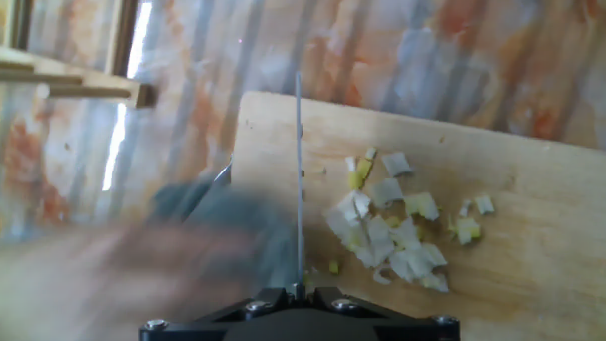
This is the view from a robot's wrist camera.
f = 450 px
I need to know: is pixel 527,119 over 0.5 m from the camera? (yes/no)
no

